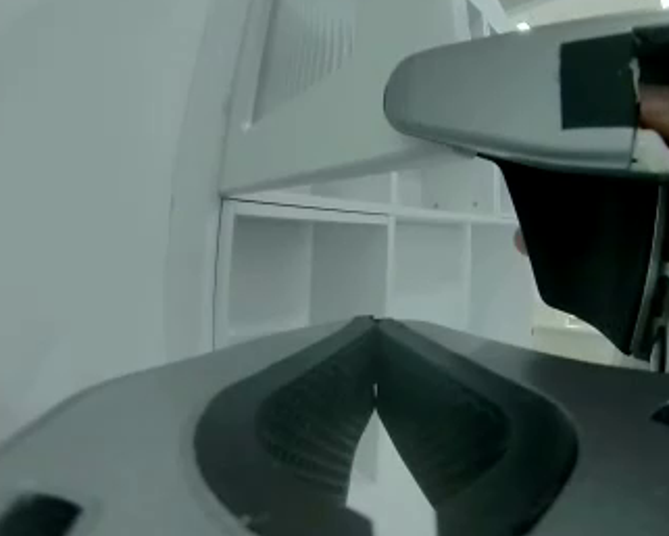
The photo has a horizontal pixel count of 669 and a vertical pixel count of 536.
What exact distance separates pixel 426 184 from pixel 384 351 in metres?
0.872

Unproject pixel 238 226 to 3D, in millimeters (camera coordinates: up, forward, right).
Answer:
(73, 589, -181)

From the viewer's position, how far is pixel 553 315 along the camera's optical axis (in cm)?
141.1

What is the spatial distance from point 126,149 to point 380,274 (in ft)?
1.543

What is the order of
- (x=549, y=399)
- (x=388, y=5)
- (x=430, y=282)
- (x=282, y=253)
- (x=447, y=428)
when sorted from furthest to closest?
(x=430, y=282), (x=282, y=253), (x=388, y=5), (x=447, y=428), (x=549, y=399)

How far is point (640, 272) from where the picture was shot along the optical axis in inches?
2.98

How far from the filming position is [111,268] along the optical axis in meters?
0.478

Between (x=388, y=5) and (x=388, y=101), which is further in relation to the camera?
(x=388, y=5)

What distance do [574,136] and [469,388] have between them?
0.201ft

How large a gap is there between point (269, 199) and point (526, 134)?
33.7cm

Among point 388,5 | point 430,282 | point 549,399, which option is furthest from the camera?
point 430,282

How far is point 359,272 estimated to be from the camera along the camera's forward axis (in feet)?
1.862

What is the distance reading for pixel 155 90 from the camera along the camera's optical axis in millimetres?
455

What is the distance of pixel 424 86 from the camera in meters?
0.075

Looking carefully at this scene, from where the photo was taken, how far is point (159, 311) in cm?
53.3

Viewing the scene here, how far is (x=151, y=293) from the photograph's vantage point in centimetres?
52.2

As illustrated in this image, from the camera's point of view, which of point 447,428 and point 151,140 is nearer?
point 447,428

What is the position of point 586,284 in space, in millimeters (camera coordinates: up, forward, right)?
(-12, 96, 89)

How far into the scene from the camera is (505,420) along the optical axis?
64 millimetres

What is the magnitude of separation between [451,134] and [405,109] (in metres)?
0.019

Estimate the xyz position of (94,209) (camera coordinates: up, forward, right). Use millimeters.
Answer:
(68, 447, -385)

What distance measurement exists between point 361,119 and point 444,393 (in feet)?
0.364

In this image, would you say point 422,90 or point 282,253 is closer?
point 422,90
